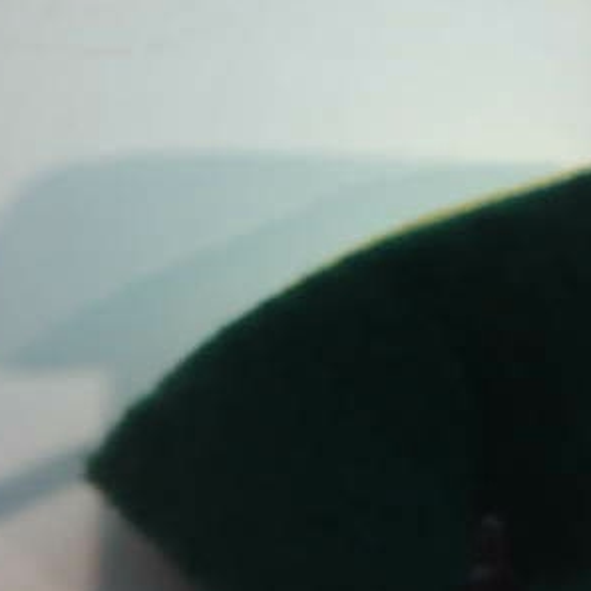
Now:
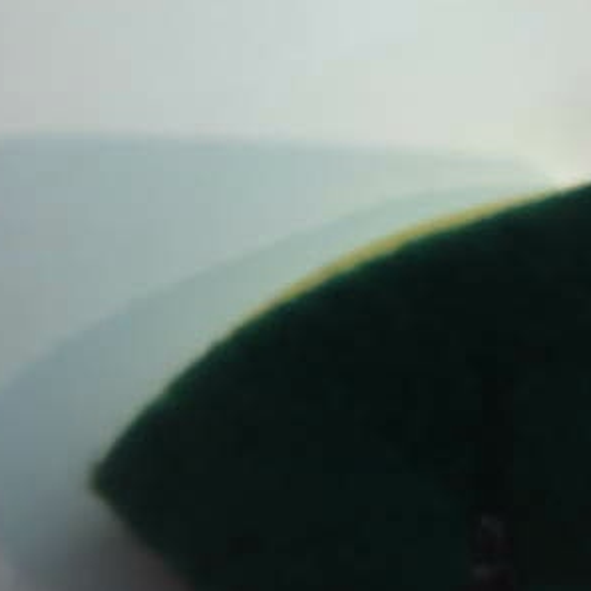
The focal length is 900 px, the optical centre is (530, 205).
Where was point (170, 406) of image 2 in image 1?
on the gripper
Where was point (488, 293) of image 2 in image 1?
moved
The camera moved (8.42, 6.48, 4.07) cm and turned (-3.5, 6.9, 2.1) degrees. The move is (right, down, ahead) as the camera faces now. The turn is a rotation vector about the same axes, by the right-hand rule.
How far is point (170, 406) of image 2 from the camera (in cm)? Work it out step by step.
Match in image 1: it moves with the camera, so can't triangulate
Estimated depth ≈ 8.2 cm
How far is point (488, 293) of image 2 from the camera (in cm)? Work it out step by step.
Match in image 1: it moved, so can't triangulate
Estimated depth ≈ 9.1 cm
